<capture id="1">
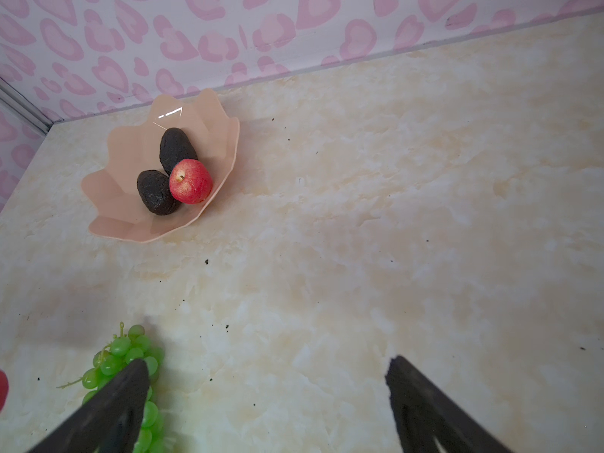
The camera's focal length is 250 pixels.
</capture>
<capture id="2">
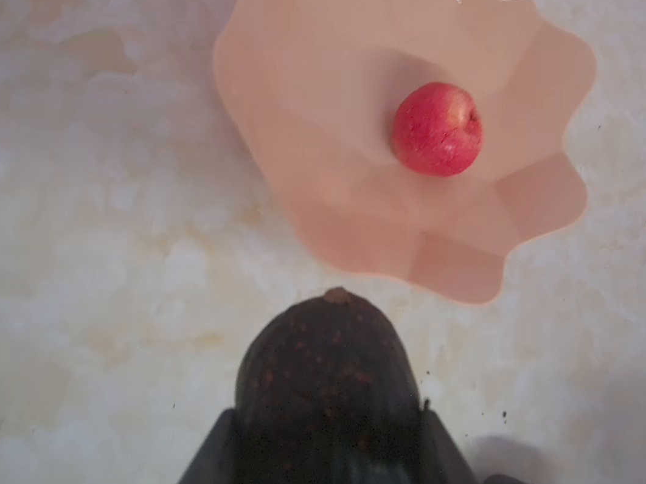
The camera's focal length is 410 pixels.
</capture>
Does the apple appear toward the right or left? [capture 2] right
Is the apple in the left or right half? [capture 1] left
